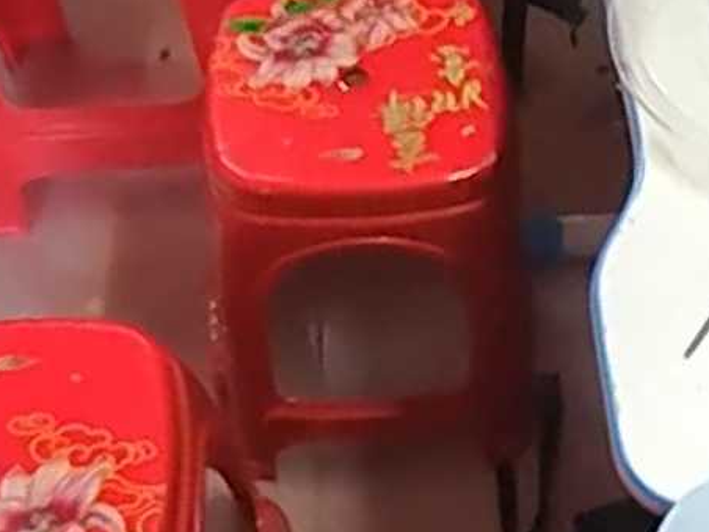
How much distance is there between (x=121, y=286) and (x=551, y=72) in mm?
619

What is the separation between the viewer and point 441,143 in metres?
0.99

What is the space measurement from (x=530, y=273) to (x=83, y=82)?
0.76 meters

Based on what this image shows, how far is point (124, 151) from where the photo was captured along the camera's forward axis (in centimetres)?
150.3

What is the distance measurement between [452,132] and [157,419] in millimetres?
346

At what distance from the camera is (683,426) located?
0.58m

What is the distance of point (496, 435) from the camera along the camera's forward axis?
1.28m

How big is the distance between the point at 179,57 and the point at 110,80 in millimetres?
107

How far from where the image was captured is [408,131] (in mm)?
1000

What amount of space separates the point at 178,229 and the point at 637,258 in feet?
3.02

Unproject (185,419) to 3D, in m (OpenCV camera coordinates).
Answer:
(-0.124, 0.114, 0.883)

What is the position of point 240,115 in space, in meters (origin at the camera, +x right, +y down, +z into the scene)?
(-0.098, -0.131, 1.025)

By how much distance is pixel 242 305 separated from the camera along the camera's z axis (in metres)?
1.08

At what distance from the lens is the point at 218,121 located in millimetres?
1017

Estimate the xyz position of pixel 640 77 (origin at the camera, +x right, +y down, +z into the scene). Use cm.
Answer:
(17.8, -11.6, 71.0)

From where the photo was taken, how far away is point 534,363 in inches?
51.98

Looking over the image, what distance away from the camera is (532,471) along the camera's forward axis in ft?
4.13
